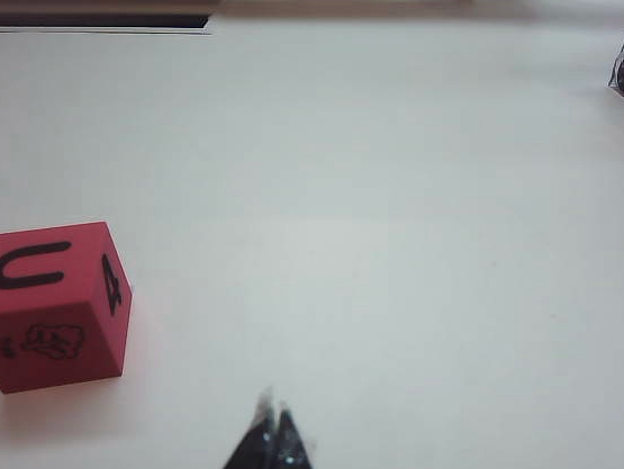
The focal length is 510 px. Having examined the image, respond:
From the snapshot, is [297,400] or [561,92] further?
[561,92]

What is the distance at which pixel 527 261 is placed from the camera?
286mm

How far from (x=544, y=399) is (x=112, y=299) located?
19.5 centimetres

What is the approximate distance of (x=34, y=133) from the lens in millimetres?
406

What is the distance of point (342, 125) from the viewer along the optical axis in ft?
1.35

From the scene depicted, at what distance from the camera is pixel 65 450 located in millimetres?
208

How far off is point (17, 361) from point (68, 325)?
30 millimetres

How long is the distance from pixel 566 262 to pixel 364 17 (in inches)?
17.16

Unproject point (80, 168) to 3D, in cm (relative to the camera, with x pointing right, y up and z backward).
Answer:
(-16.4, 4.7, -36.7)

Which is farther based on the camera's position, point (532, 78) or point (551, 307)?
point (532, 78)

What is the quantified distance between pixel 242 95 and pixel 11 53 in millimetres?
273

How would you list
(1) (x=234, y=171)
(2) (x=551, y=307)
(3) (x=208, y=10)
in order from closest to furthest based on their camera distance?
(2) (x=551, y=307), (1) (x=234, y=171), (3) (x=208, y=10)

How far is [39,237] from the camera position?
0.764 feet

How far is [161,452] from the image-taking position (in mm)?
207

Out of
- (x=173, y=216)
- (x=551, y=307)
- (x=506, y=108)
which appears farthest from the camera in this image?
(x=506, y=108)

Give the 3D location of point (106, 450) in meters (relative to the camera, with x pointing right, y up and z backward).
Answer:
(-0.082, -0.086, -0.208)

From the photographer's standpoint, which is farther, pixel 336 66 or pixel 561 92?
pixel 336 66

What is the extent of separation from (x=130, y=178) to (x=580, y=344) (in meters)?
0.29

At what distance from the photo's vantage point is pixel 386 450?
20.5cm

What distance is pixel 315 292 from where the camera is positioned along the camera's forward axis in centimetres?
27.1

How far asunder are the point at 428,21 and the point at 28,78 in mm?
434

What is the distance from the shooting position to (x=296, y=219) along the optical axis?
31.8 centimetres

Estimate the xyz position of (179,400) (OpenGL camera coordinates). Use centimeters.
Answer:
(-5.7, -7.2, -22.4)
